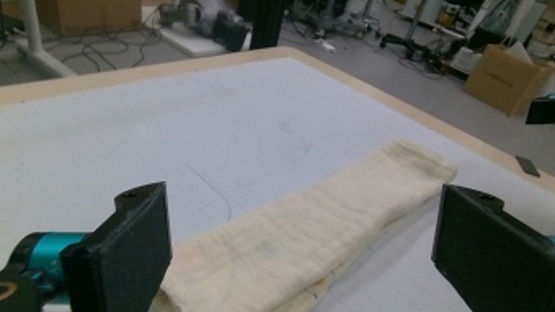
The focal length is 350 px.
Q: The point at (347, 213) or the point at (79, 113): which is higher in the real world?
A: point at (347, 213)
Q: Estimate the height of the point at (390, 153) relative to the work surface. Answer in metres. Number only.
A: 0.021
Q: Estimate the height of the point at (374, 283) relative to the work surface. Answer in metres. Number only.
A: 0.000
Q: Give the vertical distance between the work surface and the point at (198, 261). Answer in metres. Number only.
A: 0.016
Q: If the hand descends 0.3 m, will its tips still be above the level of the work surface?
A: no
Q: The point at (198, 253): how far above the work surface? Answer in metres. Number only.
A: 0.017
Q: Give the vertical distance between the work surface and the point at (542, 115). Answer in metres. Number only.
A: 0.094
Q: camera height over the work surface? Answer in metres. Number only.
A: 0.184
